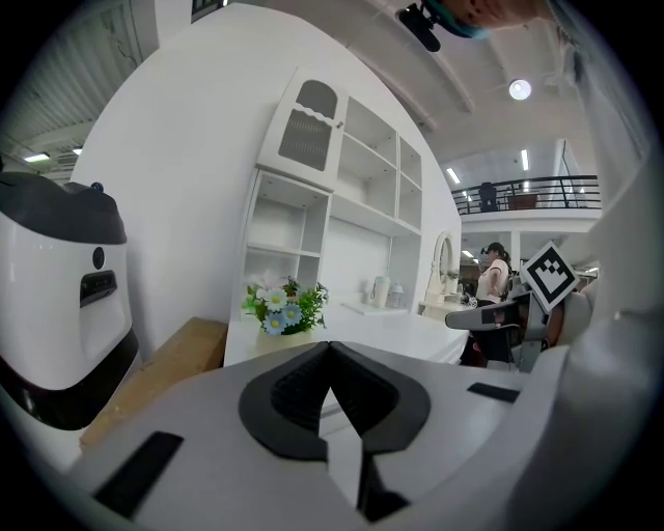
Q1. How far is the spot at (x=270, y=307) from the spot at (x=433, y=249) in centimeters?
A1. ~179.8 cm

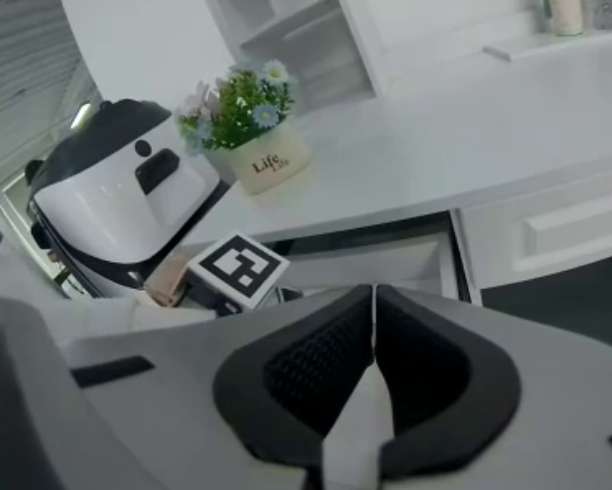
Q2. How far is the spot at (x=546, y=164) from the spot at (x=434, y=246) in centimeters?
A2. ~18.3 cm

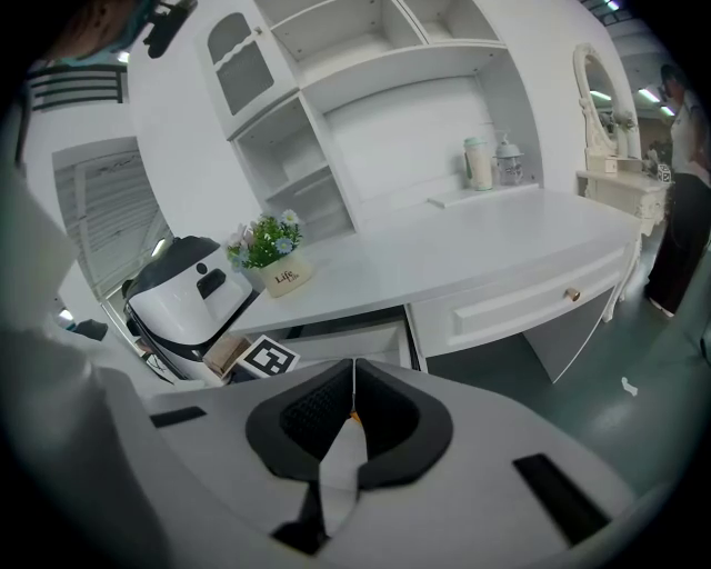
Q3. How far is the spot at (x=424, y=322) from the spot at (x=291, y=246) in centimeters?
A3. ~29.2 cm

